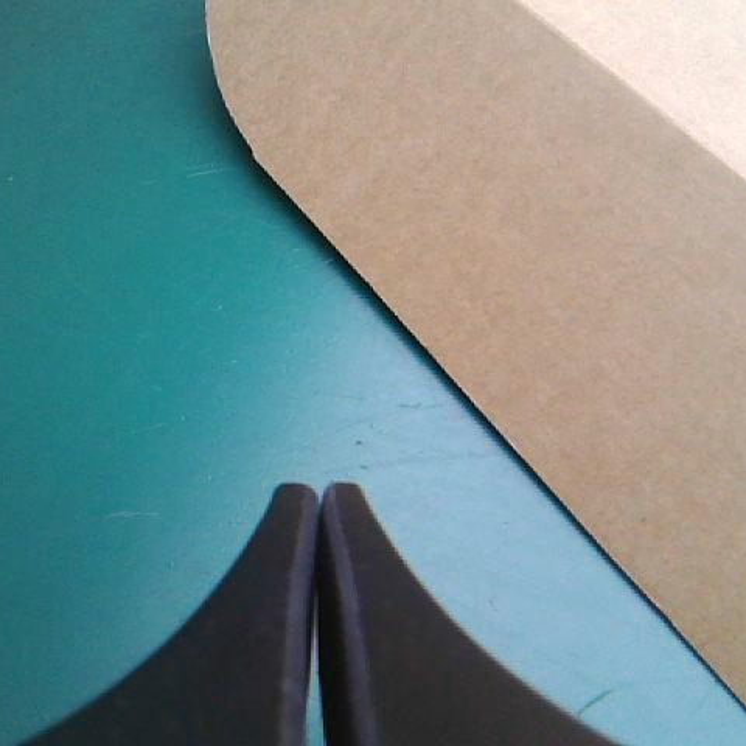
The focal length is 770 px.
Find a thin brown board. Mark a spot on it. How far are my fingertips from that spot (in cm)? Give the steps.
Where the fingertips would meet: at (317, 538), depth ≈ 12.2 cm
Thin brown board: at (596, 275), depth ≈ 23.2 cm
Forward = object depth − fingertip depth = 23.2 − 12.2 = 11.0 cm
Right of the fingertips ≈ 8.5 cm
Down from the fingertips ≈ -5.1 cm
Total distance = √(forward² + right² + down²) = √(11.0² + 8.5² + (-5.1)²) = 14.8 cm
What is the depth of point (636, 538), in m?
0.225
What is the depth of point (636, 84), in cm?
23.1
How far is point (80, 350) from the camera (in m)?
0.269
